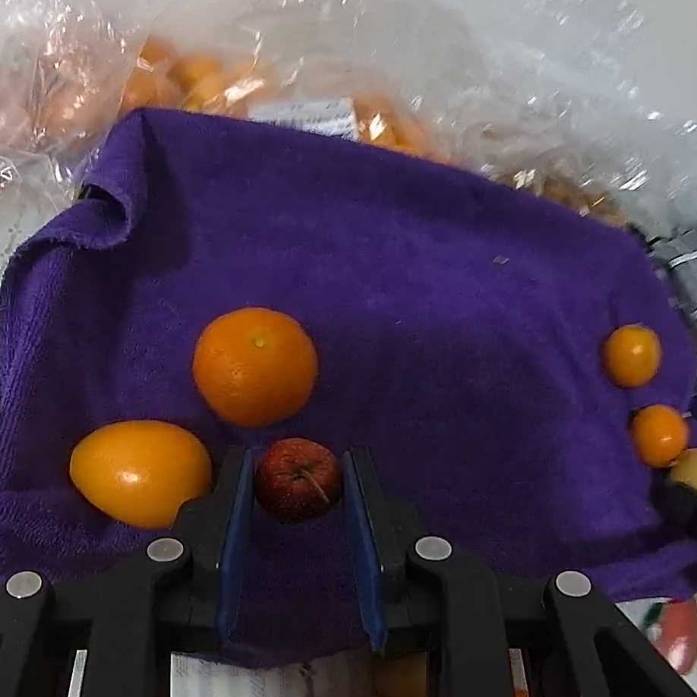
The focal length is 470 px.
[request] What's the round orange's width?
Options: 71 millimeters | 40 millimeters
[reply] 40 millimeters
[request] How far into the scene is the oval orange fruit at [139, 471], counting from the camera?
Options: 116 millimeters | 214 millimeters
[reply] 116 millimeters
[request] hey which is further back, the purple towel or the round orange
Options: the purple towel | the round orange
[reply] the purple towel
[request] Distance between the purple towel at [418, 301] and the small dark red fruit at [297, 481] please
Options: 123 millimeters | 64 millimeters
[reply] 123 millimeters
